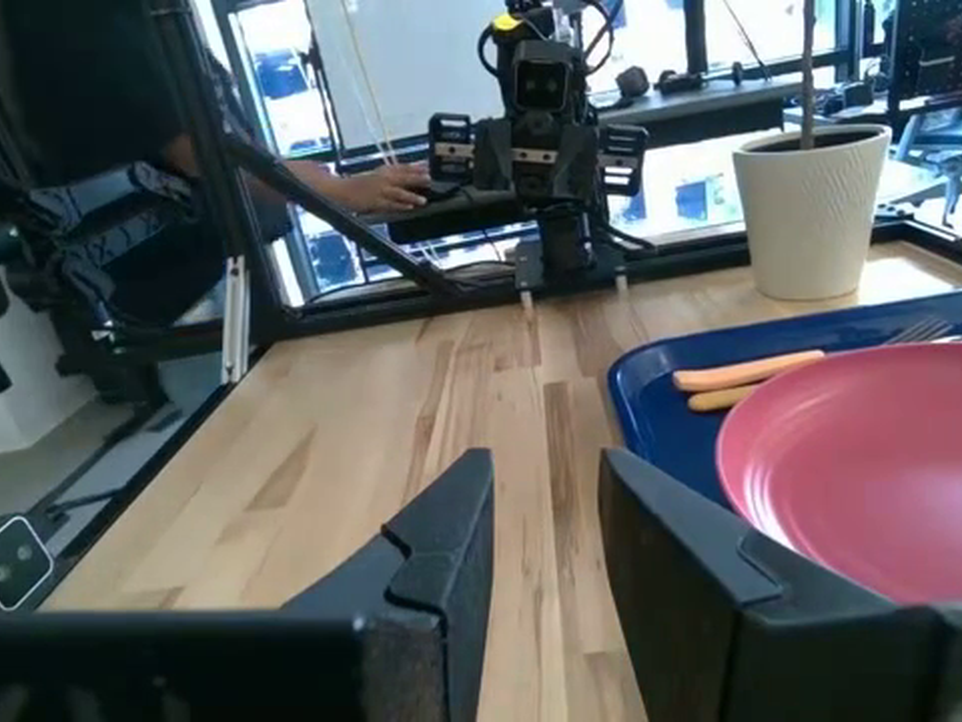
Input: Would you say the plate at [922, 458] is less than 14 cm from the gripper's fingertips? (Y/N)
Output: N
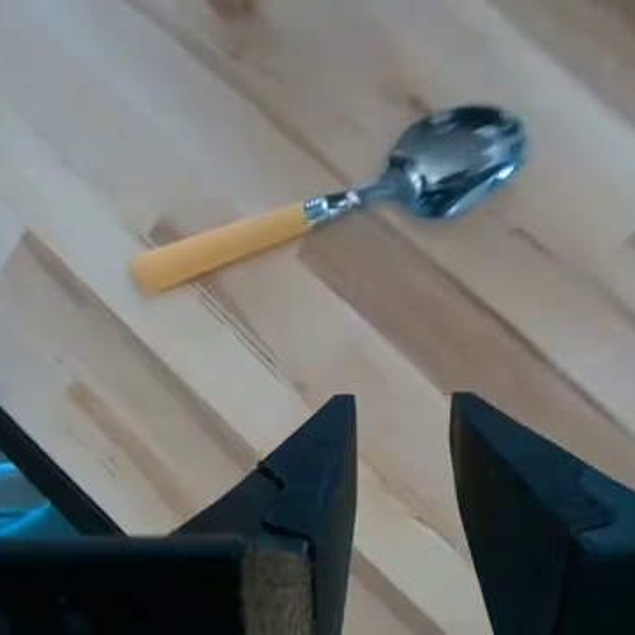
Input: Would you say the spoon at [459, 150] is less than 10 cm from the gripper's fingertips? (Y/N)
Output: N
